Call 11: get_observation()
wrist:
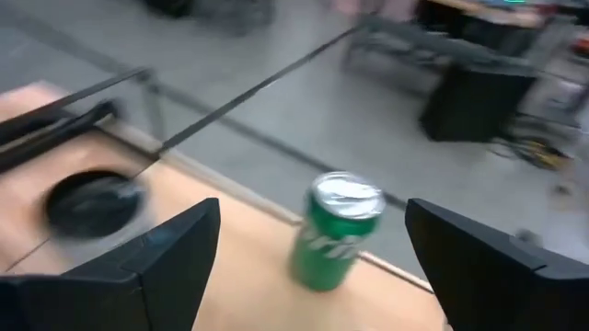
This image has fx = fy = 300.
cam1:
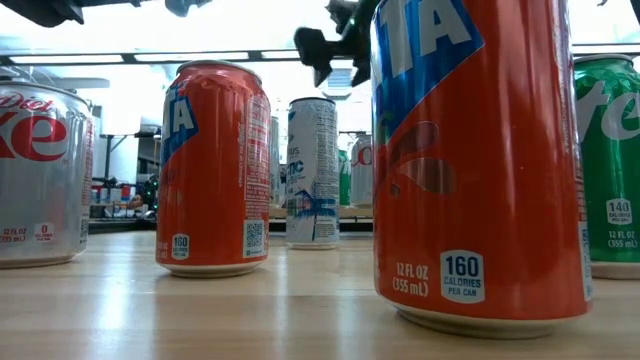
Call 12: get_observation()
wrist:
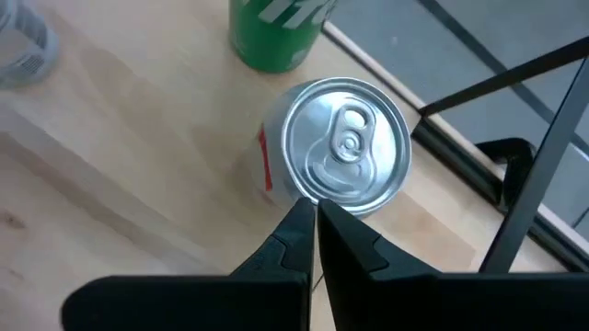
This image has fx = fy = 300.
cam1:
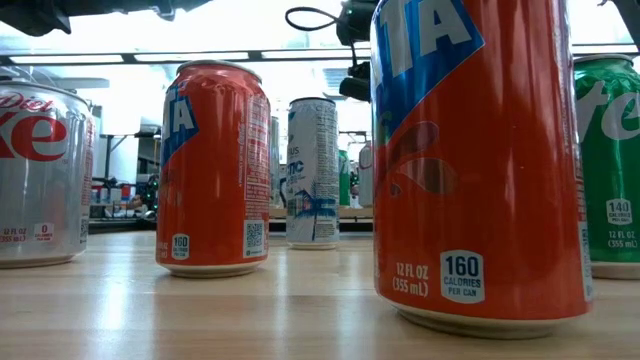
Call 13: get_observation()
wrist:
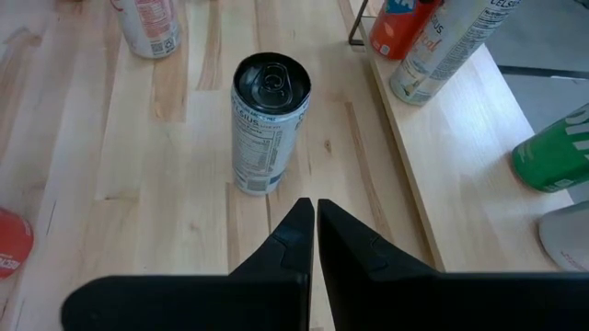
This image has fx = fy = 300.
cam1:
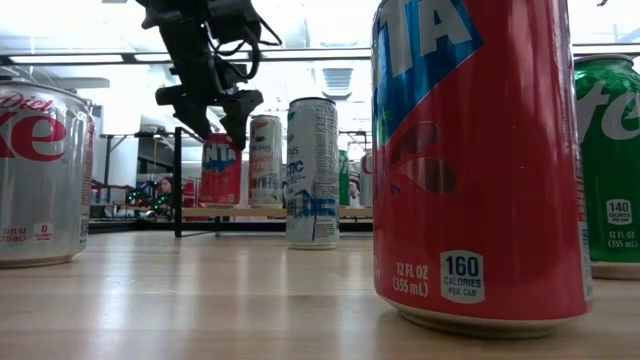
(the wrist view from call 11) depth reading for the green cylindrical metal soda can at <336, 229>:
24 cm
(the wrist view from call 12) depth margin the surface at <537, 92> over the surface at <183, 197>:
122 cm
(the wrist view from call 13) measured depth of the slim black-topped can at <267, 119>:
20 cm
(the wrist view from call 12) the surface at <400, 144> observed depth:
16 cm
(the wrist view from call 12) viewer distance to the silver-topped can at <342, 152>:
15 cm
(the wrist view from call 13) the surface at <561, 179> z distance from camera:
31 cm
